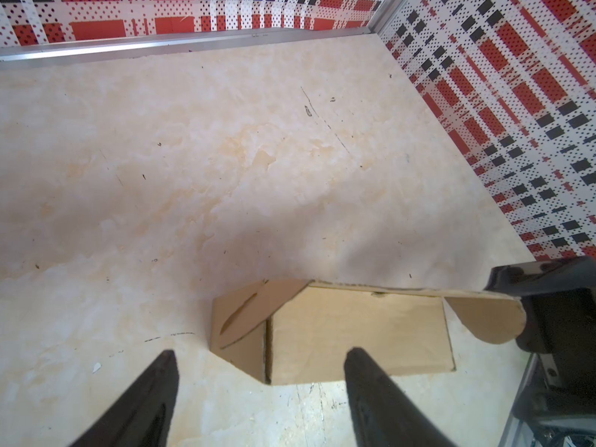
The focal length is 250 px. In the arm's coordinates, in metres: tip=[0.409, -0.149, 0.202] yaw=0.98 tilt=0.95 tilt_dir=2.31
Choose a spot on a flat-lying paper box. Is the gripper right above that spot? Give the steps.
Flat-lying paper box: at (286, 326)
Spot straight below the gripper: (198, 356)
Gap right in the image ≈ 0.029 m
Gap up in the image ≈ 0.017 m
Image right, in the arm's axes = (cos(yaw), sin(yaw)) = (cos(0.98), sin(0.98)) = (0.557, 0.830)
Image up, in the arm's axes = (-sin(yaw), cos(yaw)) = (-0.830, 0.557)
Move = gap right · image right + gap up · image up = 0.029 · (0.557, 0.830) + 0.017 · (-0.830, 0.557) = (0.002, 0.034) m
Goal = tip + move = (0.409, -0.149) + (0.002, 0.034) = (0.411, -0.115) m
Length of the move = √(0.002² + 0.034²) = 0.034 m
Lined up (within 0.02 m)? 0.034 ≥ 0.02, so no
